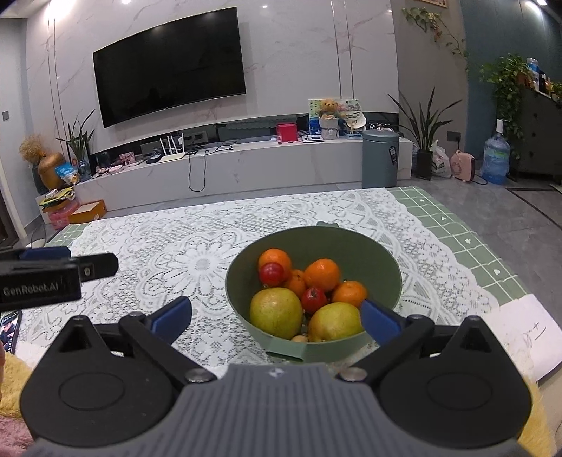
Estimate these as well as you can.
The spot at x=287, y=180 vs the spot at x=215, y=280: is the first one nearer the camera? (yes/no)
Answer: no
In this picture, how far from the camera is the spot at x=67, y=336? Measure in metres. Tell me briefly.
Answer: 0.06 m from the camera.
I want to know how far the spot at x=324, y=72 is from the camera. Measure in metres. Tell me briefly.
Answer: About 1.68 m from the camera.
